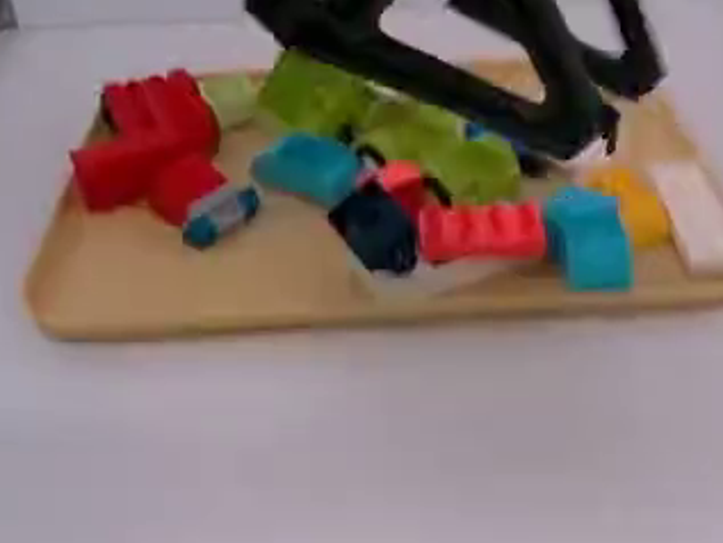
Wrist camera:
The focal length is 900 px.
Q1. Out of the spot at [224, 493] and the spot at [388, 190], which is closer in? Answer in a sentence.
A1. I'd say the spot at [224, 493].

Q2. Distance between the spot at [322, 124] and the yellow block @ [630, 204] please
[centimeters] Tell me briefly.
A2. Around 19.3 cm.

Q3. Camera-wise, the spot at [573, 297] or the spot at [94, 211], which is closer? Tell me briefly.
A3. Going with the spot at [573, 297].

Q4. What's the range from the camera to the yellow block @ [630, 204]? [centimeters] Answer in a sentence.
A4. I'd estimate 48.2 cm.

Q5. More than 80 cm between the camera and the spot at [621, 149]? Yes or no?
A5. No

